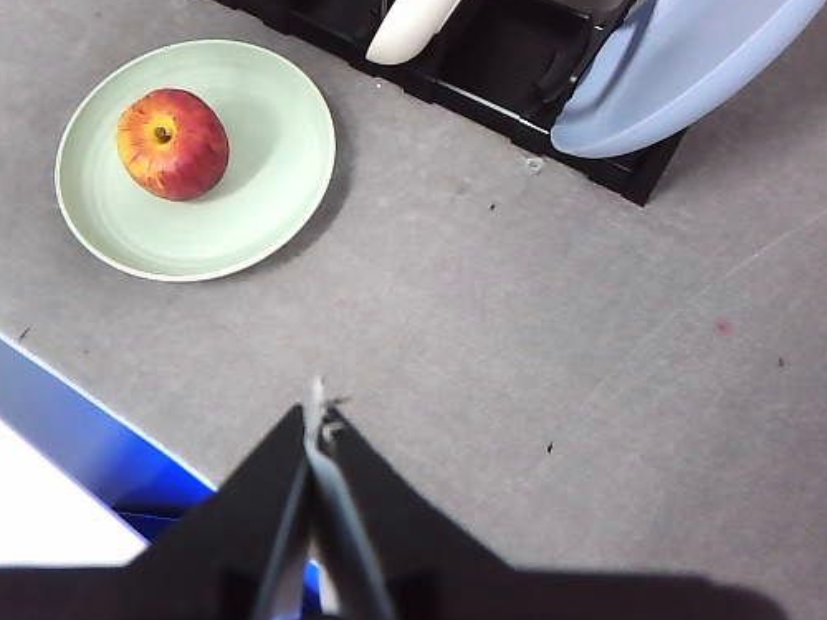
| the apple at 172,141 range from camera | 480 mm |
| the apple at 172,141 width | 69 mm |
